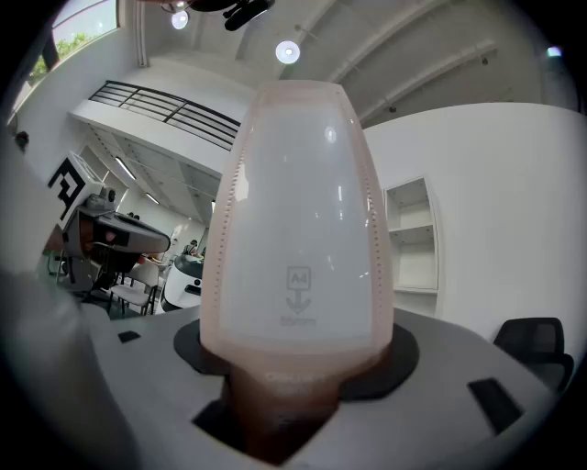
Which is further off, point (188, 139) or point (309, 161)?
point (188, 139)
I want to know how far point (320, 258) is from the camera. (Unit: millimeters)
approx. 67 mm
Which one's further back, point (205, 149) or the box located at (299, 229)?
point (205, 149)
